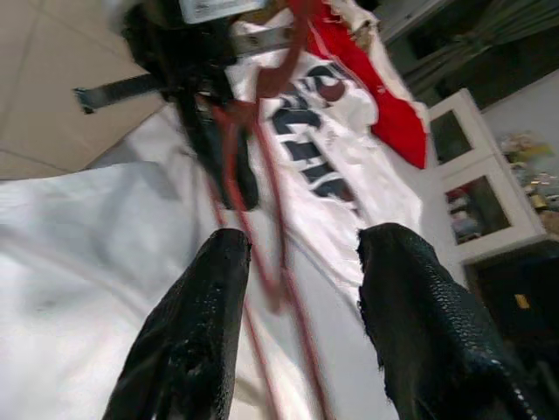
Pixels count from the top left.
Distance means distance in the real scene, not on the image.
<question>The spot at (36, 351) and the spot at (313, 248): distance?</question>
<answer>25.5 cm</answer>
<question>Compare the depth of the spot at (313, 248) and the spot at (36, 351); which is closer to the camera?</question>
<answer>The spot at (36, 351)</answer>
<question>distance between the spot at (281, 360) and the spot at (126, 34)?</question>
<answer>23.7 cm</answer>
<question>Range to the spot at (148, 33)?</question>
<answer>16.6 cm</answer>
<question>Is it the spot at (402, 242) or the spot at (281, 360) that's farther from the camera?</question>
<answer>The spot at (281, 360)</answer>
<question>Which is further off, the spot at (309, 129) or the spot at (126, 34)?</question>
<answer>The spot at (309, 129)</answer>
